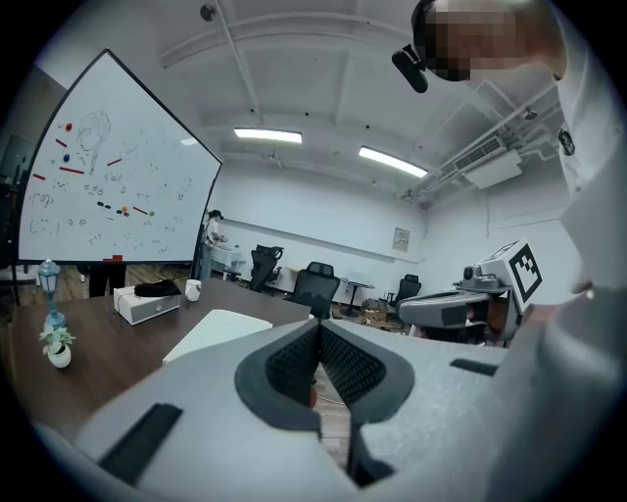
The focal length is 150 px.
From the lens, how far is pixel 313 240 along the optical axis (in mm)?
3485

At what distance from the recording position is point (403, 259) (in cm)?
341.6

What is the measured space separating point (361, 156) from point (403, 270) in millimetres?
2892

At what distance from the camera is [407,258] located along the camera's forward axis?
11.202ft

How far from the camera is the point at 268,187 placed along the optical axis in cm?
346.8

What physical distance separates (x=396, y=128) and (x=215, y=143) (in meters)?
4.05

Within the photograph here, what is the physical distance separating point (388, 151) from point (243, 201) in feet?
11.50

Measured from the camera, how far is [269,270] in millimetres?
1533

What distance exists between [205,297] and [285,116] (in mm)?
3046

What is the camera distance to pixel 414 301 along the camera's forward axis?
0.455 ft

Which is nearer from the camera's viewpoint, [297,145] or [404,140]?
[404,140]

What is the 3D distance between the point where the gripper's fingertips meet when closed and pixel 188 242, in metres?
1.31

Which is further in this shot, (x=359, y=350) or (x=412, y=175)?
(x=412, y=175)

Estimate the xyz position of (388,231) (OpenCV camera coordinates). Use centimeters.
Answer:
(179.3, -40.2, 343.4)

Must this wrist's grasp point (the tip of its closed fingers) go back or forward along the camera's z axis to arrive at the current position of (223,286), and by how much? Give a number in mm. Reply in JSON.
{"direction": "forward", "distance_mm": 815}

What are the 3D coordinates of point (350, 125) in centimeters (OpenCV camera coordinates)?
(59.8, -214.2, 211.8)

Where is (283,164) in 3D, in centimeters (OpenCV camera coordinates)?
(-80.7, -208.8, 333.9)

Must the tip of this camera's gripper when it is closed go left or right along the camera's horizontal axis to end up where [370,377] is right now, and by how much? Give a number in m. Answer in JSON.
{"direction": "right", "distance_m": 0.017}

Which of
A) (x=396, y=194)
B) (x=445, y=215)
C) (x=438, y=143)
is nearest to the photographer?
(x=438, y=143)

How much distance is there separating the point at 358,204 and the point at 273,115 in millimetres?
2635

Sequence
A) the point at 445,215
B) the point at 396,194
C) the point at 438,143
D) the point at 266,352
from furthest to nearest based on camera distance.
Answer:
the point at 396,194 > the point at 445,215 > the point at 438,143 > the point at 266,352

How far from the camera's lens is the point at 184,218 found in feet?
2.82

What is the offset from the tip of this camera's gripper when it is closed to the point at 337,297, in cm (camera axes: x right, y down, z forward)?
(50.4, 113.4, 329.7)

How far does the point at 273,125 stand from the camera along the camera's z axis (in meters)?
2.37

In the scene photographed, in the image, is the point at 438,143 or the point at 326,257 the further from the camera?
the point at 326,257

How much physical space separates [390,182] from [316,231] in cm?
216.2

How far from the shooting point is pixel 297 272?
323.2 centimetres
